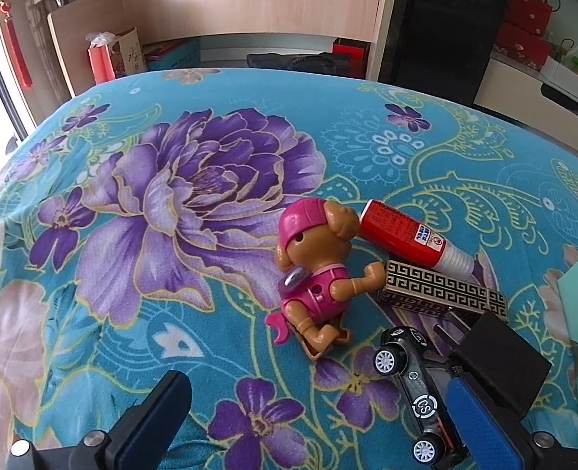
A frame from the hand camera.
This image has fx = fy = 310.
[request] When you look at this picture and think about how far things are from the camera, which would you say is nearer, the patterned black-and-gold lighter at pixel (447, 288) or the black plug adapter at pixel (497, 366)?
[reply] the black plug adapter
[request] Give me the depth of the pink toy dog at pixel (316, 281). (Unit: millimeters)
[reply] 140 millimeters
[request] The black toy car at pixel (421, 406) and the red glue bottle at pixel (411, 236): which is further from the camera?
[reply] the red glue bottle
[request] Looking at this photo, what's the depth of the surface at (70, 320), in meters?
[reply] 0.148 meters
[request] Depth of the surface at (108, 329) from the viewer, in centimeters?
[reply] 14.5 centimeters
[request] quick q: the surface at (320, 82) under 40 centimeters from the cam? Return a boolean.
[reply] true
